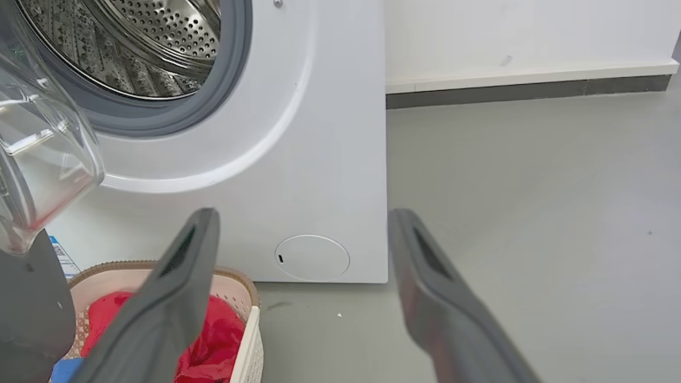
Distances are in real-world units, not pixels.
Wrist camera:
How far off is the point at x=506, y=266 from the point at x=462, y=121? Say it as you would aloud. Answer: Forty-six centimetres.
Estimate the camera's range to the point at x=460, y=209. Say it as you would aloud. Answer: Eighty-four centimetres.
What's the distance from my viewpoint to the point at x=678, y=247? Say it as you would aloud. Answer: Seventy-three centimetres.
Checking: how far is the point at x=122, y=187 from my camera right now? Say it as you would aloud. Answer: Fifty-seven centimetres.
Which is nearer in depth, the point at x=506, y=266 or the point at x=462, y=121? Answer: The point at x=506, y=266.
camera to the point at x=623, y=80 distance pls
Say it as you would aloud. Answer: One hundred seven centimetres.
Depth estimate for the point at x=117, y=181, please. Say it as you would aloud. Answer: Fifty-seven centimetres.
